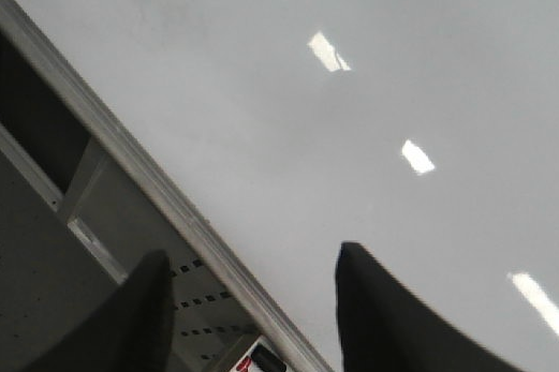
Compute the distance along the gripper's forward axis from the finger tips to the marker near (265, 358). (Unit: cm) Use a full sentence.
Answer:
The along-axis distance from the fingertips to the marker near (265, 358) works out to 27.3 cm.
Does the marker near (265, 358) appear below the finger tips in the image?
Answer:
Yes.
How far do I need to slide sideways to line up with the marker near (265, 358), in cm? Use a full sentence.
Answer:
The side offset from the fingertips to the marker near (265, 358) works out to 0.9 cm to the right.
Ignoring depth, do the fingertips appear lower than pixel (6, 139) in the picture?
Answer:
Yes.
